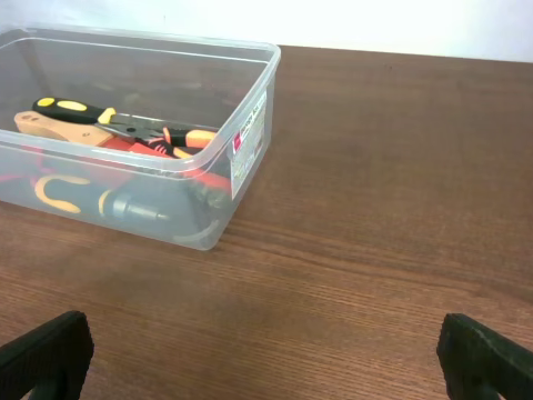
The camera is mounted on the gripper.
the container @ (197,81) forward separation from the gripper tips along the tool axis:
13 inches.
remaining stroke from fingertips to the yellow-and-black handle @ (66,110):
13 inches.
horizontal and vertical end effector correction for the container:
3 inches left and 1 inch up.
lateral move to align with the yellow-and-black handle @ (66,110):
9 inches left.
